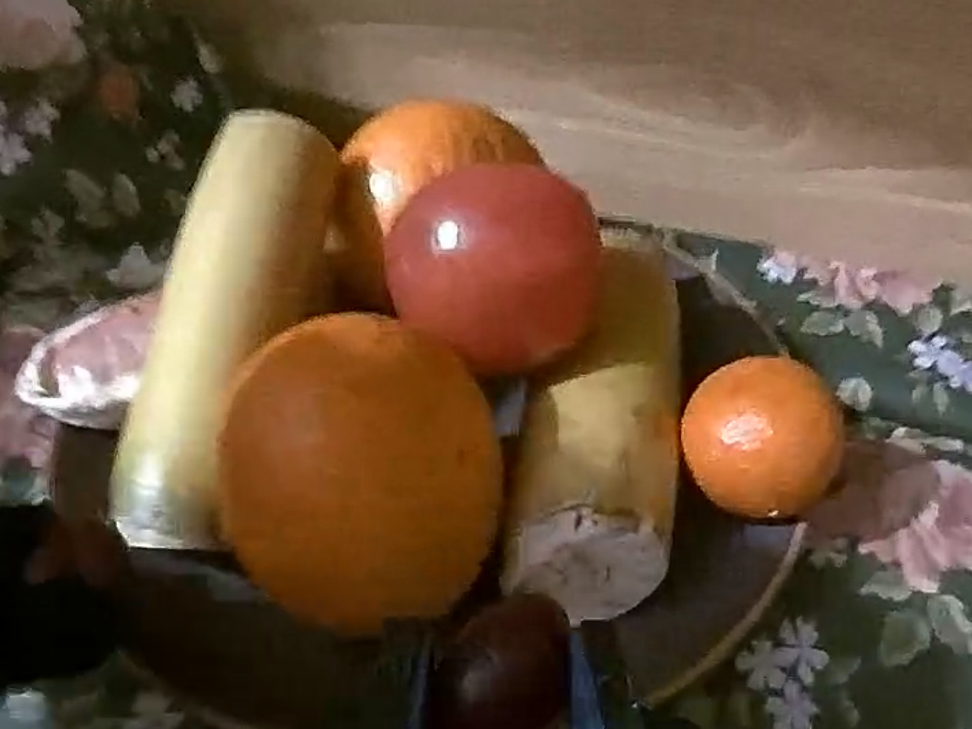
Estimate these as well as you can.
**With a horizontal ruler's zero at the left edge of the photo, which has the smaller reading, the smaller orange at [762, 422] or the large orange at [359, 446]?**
the large orange

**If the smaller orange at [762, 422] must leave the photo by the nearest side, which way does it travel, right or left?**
right

